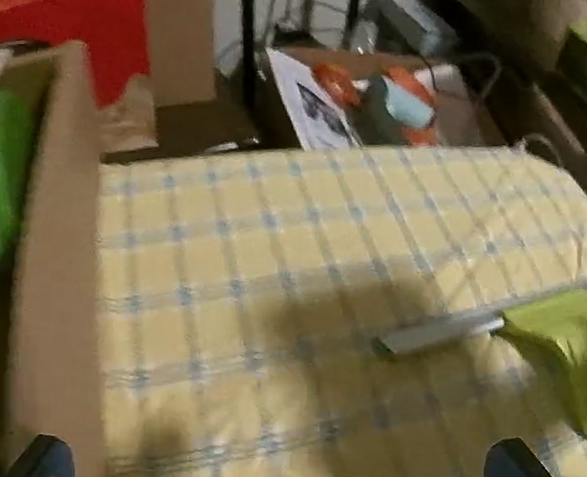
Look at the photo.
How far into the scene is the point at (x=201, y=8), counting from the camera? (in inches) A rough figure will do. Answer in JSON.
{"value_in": 23}

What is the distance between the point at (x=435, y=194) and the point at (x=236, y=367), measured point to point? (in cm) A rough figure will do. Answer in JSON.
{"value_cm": 20}

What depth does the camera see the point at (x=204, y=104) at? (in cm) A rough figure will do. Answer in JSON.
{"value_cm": 71}

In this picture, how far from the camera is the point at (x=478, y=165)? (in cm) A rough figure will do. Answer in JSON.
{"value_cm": 38}

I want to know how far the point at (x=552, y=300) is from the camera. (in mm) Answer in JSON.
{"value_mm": 281}

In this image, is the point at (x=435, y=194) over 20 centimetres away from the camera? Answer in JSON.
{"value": true}

